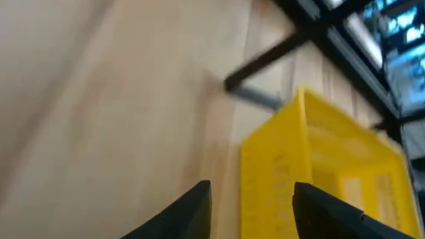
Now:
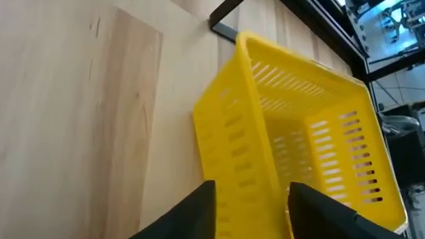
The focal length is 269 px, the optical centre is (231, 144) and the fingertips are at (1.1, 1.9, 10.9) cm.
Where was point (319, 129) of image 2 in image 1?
[352, 184]
